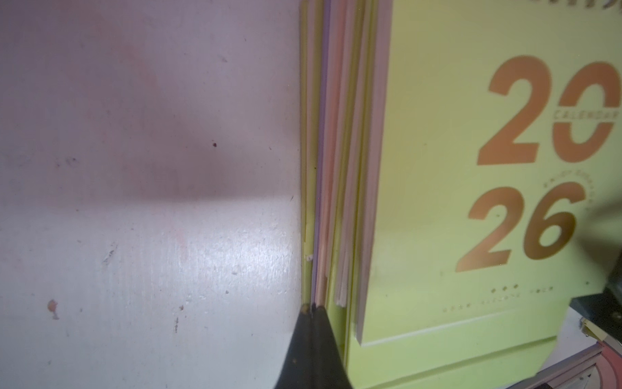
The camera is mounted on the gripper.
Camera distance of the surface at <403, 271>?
Looks like 107 mm.
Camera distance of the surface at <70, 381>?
Looks like 123 mm.
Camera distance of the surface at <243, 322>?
Looks like 153 mm.
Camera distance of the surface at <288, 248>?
Looks like 150 mm.
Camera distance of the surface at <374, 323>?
Looks like 115 mm.
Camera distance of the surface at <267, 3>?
Looks like 108 mm.
